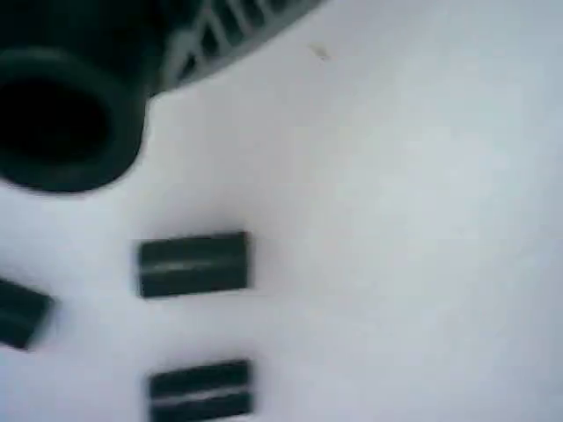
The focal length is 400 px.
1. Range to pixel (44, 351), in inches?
9.0 inches
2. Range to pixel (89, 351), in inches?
9.0 inches
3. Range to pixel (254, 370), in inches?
8.9 inches
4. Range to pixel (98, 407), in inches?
8.6 inches
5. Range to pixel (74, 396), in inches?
8.7 inches
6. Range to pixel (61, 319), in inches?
9.2 inches
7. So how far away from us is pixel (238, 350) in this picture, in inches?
9.1 inches
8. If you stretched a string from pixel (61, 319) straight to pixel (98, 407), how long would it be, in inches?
2.2 inches
